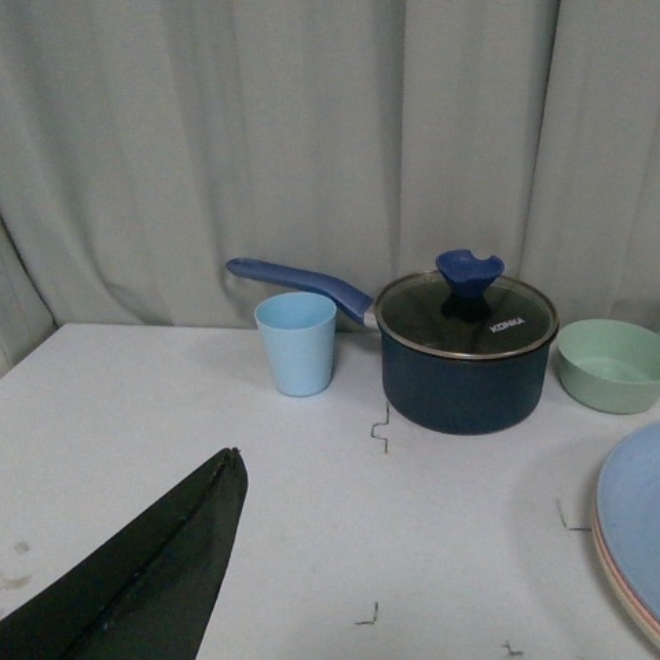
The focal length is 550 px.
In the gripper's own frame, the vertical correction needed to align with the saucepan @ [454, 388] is 7.9 inches down.
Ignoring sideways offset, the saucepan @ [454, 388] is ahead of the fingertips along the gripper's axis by 12.1 inches.
